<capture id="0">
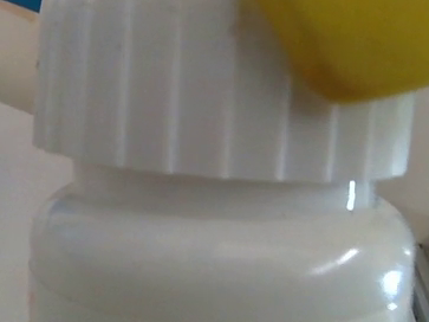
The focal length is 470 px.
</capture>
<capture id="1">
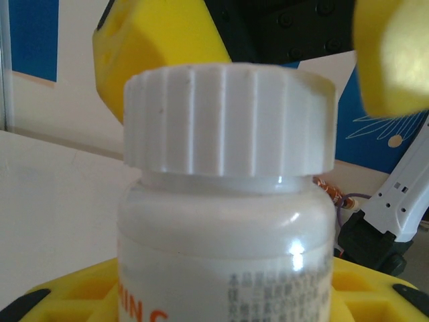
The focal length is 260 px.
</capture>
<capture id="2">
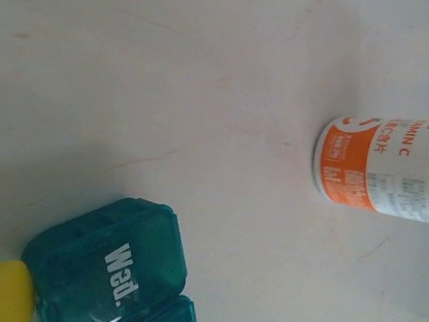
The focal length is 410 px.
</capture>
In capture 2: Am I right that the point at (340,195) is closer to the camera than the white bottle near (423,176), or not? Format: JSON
{"estimate": false}

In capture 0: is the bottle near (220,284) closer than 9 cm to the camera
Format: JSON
{"estimate": true}

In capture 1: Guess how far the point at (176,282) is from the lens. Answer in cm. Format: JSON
{"estimate_cm": 4.0}

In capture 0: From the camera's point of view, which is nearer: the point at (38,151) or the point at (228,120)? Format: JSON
{"estimate": "point at (228,120)"}

